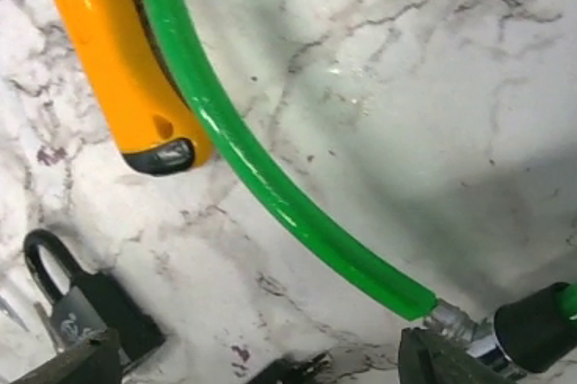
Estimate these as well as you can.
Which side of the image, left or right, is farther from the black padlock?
right
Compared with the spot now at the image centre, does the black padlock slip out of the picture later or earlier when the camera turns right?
earlier
